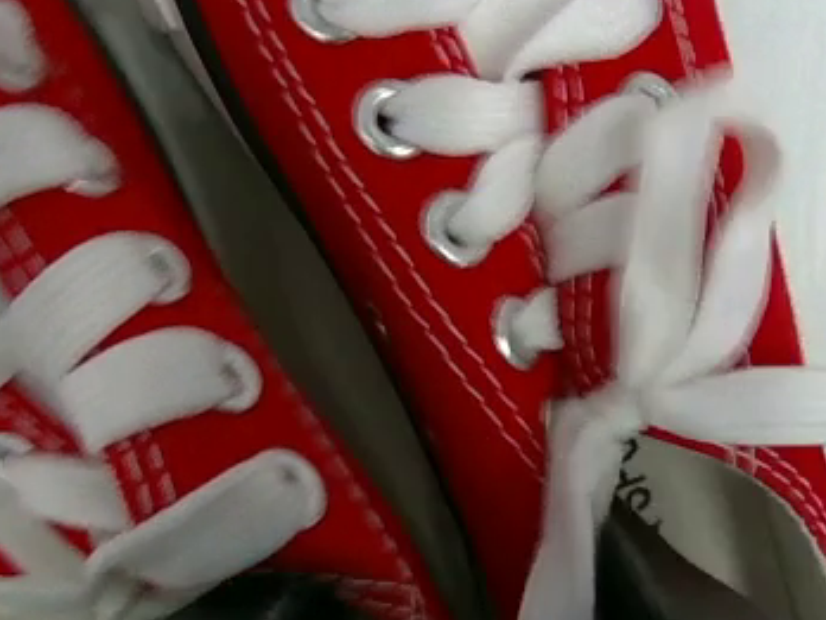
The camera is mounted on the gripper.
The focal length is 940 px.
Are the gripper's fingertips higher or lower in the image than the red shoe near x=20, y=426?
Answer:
Lower
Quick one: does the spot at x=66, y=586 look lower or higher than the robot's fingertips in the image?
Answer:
Lower
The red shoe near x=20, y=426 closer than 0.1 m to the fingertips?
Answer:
Yes
